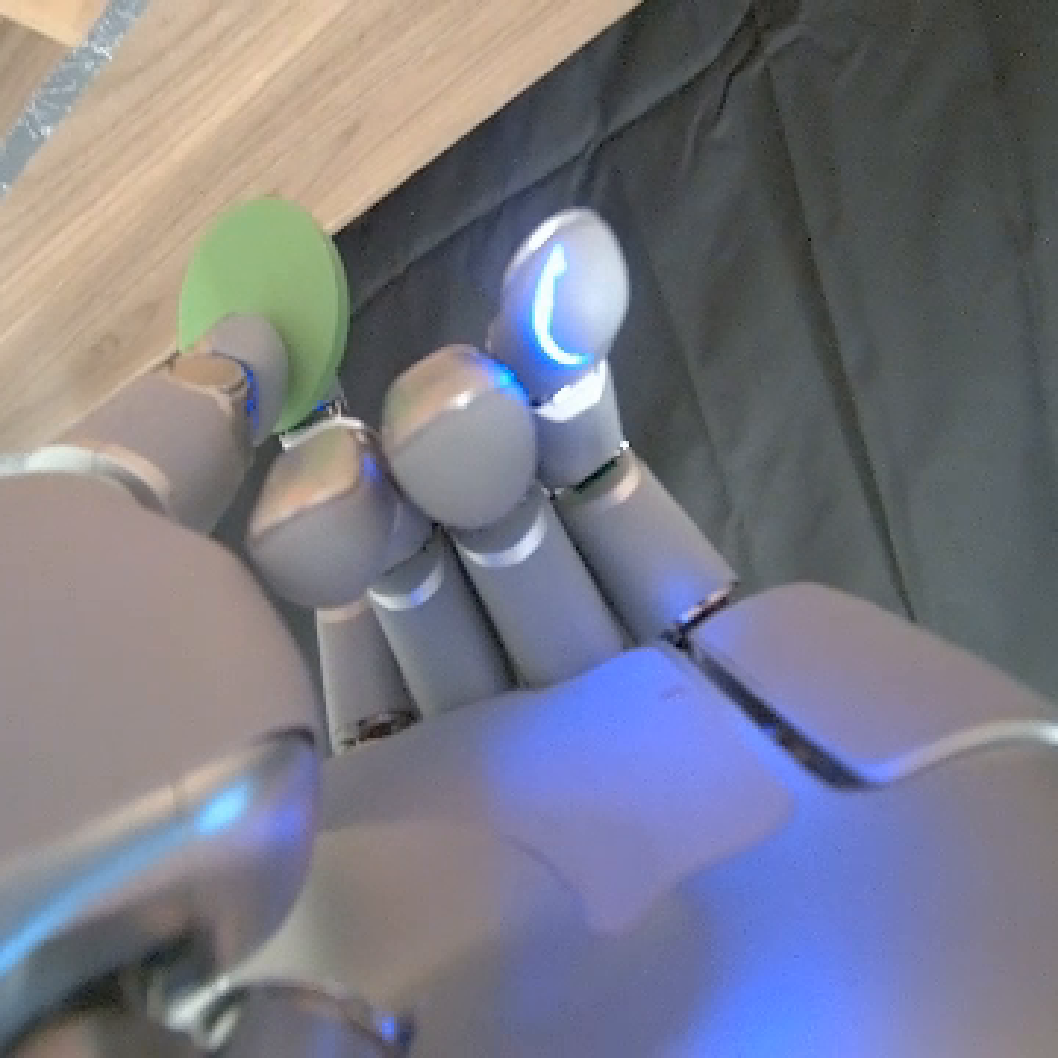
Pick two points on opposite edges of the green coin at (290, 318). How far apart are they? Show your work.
True size ≈ 3.3 cm
Edges: (201, 242), (340, 360)
Size in the image = √((340 - 201)² + (360 - 242)²) = 182 px
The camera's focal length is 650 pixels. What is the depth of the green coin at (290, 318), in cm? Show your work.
Depth = focal length × true size / size in the image = 650 × 3.3 / 182 = 11.8 cm
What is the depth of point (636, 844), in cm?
6.2
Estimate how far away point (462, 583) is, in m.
0.105
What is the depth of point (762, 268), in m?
0.480
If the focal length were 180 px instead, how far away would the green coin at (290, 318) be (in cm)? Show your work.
Depth = focal length × true size / size in the image = 180 × 3.3 / 182 = 3.3 cm
